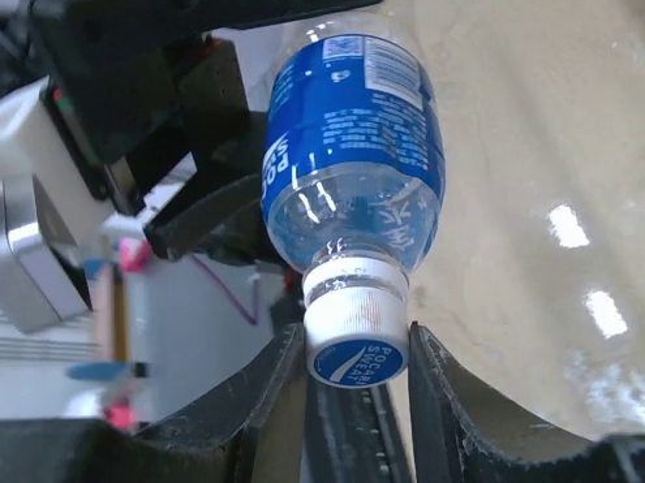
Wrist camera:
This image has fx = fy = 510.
[request] How much more depth does the surface at 130,255 have than the surface at 137,126, in m? Round it. Just the number.
[reply] 0.80
[request] Give me the range from the camera to the surface at 493,306. Give it in m. Round it. Just the number.
[reply] 0.42
[request] So which is further, the surface at 87,195 or the surface at 461,181?
[reply] surface at 461,181
[request] what depth is the surface at 77,345 at
Give it in m. Round it. Just the number.
[reply] 2.33
[request] Depth estimate for the surface at 189,21, please. Give it in m. Round it. Just the number.
[reply] 0.19
